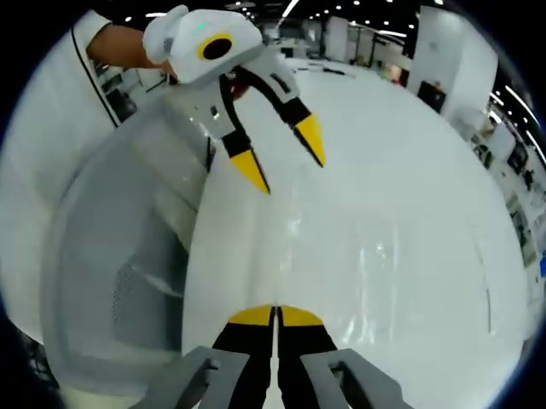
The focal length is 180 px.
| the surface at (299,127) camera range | 14.9 centimetres. |
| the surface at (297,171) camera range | 29.7 centimetres. |
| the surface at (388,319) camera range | 16.8 centimetres. |
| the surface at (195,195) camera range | 29.6 centimetres. |
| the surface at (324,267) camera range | 21.1 centimetres. |
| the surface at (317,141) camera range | 15.6 centimetres. |
